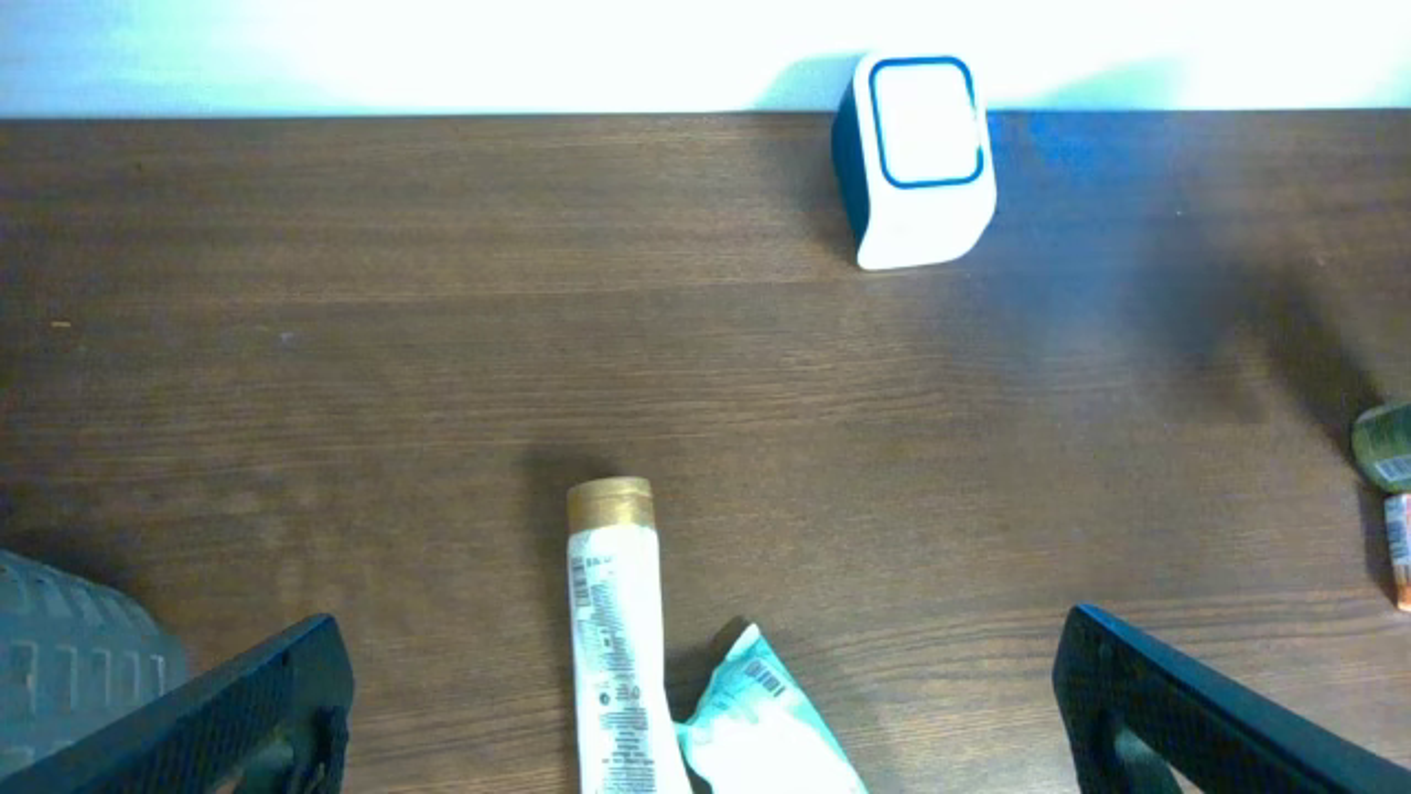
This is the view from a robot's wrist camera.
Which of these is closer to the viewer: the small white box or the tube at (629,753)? tube
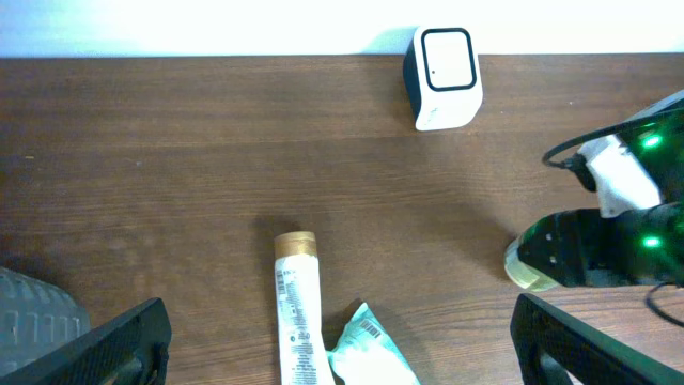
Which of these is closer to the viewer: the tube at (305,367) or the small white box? tube
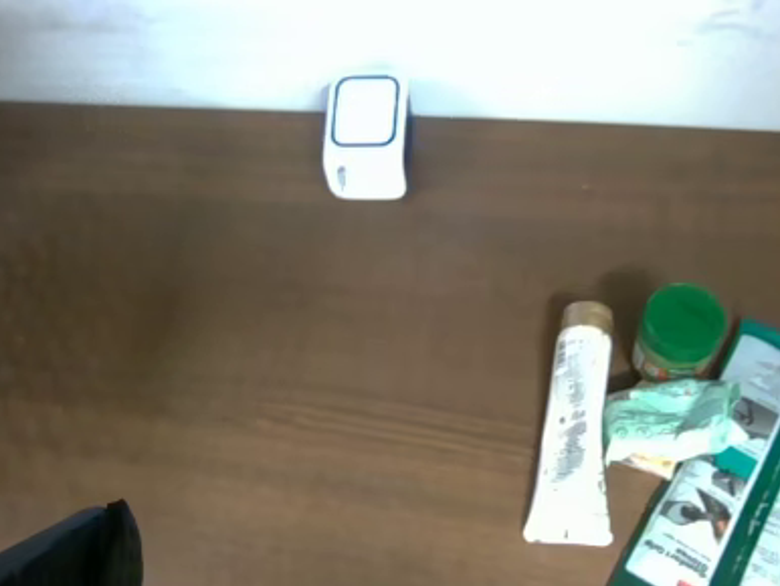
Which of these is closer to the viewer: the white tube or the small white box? white tube
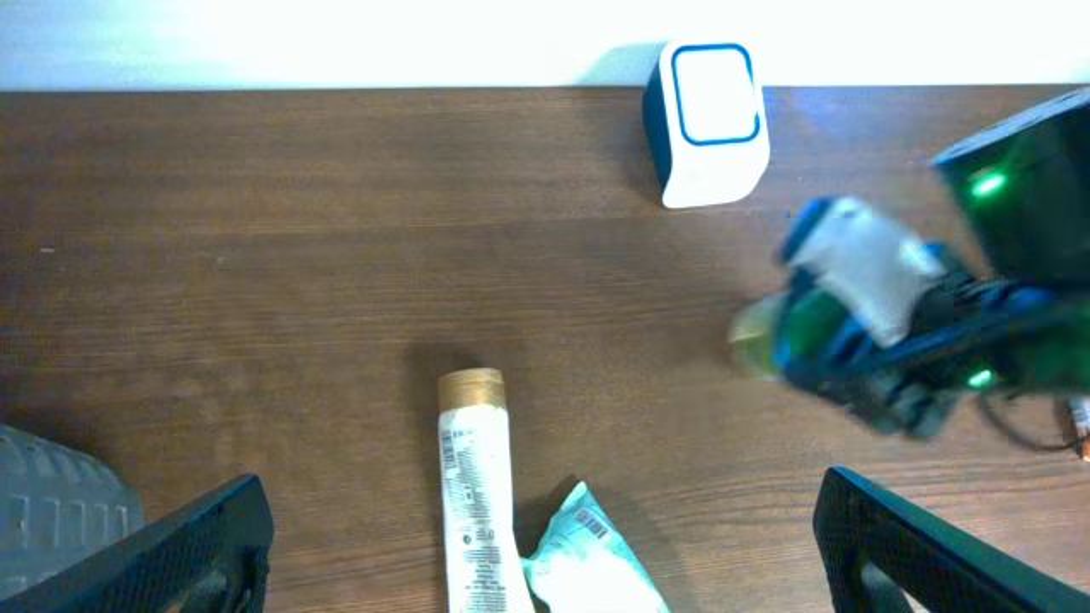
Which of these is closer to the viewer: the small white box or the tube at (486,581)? tube
